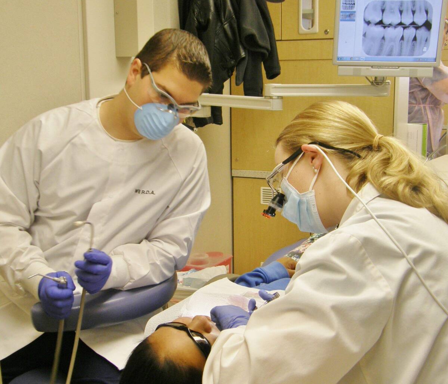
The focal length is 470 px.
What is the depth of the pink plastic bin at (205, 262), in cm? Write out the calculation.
Edges: (179, 270), (231, 271)
True size ≈ 36.6 cm
Size in the image = √((231 - 179)² + (271 - 270)²) = 52 px
Depth = focal length × true size / size in the image = 470 × 36.6 / 52 = 330.8 cm
